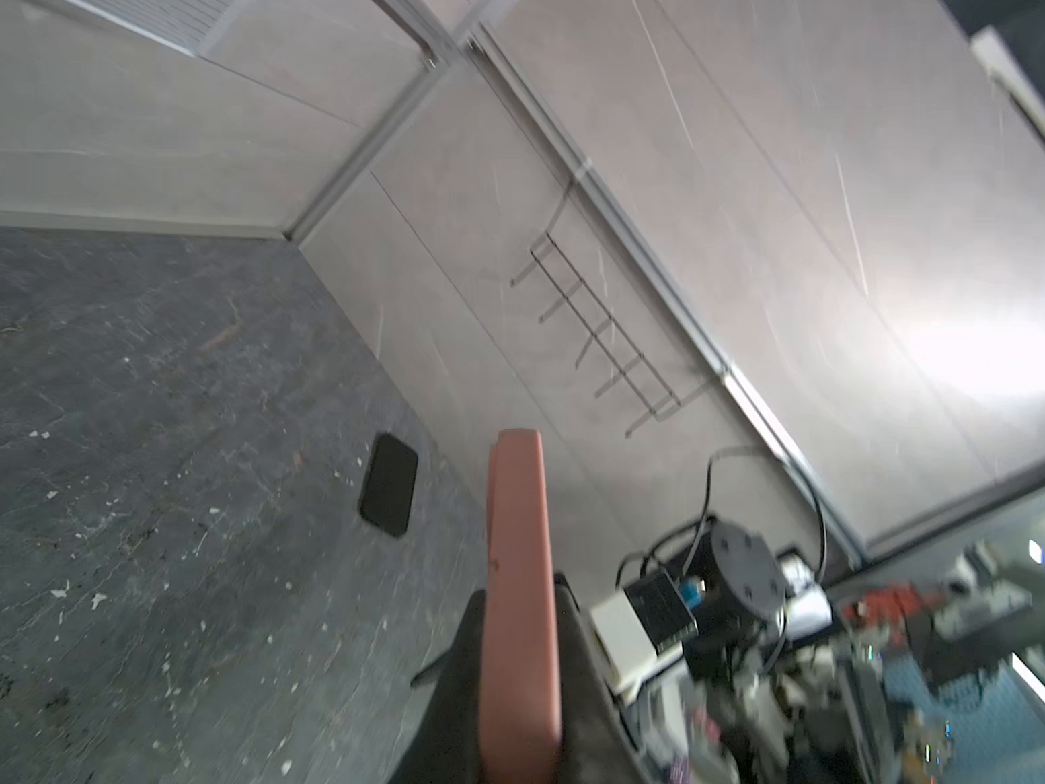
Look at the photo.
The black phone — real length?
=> 14.5 centimetres.
